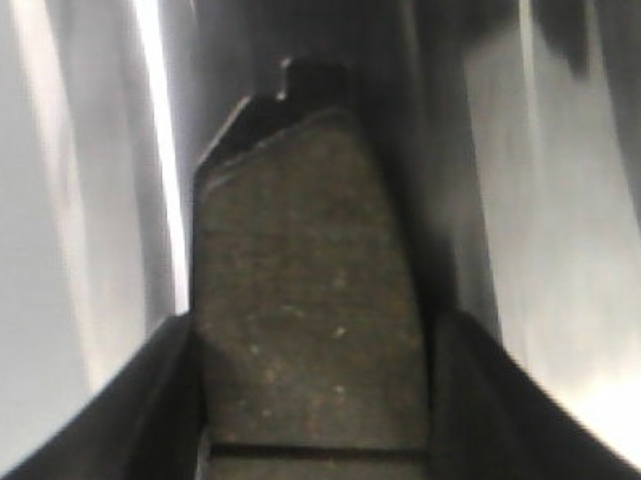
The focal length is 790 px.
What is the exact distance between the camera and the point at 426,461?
0.11m

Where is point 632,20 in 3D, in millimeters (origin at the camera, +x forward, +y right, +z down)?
(120, 48, -34)

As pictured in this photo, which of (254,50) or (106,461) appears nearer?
(106,461)

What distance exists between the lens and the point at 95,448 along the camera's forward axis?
8.0cm

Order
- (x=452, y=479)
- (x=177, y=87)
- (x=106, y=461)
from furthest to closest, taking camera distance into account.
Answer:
(x=177, y=87)
(x=452, y=479)
(x=106, y=461)

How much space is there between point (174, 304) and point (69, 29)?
1.91 inches

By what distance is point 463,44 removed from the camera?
12.0 centimetres

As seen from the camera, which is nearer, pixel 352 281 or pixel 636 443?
pixel 352 281

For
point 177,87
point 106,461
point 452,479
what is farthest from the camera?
point 177,87

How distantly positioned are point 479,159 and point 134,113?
2.20 inches

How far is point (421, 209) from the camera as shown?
126 mm

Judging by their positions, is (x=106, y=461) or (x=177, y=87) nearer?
(x=106, y=461)

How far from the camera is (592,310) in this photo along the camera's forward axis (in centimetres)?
13.4

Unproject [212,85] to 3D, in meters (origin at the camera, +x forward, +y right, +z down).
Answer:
(0.122, -0.017, -0.024)

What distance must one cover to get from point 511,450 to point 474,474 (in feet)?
0.05

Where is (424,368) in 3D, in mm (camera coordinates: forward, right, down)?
(113, 15, 18)

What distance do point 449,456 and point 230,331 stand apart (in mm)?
33

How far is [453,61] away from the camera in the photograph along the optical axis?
4.73 inches

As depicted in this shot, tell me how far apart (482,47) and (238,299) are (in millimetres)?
53

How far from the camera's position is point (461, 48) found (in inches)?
4.71

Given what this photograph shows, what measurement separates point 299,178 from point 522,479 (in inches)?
2.13

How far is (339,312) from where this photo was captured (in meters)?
0.11

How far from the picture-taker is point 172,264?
0.432ft
